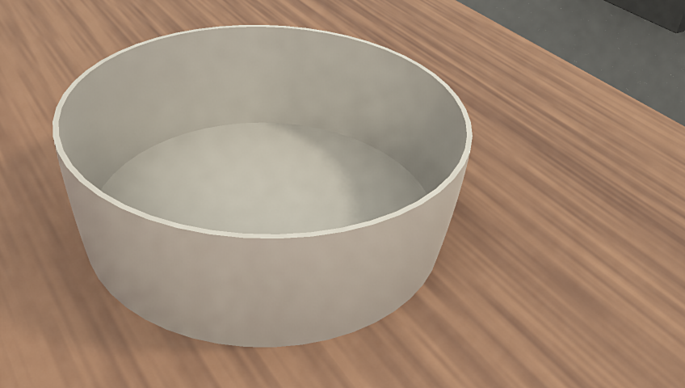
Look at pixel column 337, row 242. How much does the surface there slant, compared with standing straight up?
1°

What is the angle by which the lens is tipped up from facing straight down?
54°

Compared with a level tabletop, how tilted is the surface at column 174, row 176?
0°

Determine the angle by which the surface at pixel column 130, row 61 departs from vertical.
1°

